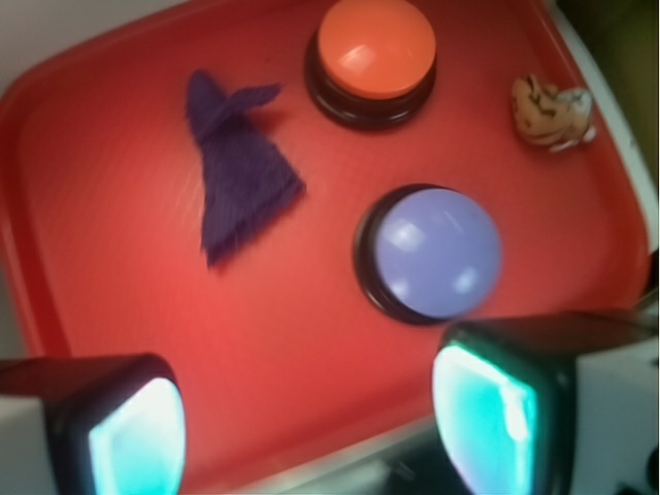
Query: What's the distance to the orange-topped button at pixel (x=374, y=53) from the camera position (inches)?
Result: 7.5 inches
Query: Give me the depth of point (x=111, y=121). Answer in inches.
Result: 8.5 inches
Query: How much distance separates the camera from the small orange striped plush toy at pixel (x=552, y=111) (inches)?
Result: 7.9 inches
Query: Can you tell how far the purple button at pixel (x=437, y=253) is from the camera (inches)?
Result: 7.3 inches
